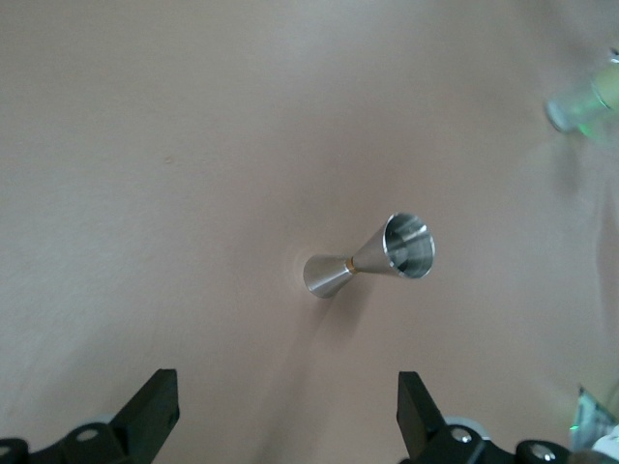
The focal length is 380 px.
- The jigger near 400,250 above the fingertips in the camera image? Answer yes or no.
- Yes.
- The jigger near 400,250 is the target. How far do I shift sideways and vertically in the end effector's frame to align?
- Right 3.0 in and up 1.6 in.
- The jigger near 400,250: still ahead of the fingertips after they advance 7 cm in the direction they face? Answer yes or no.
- Yes.
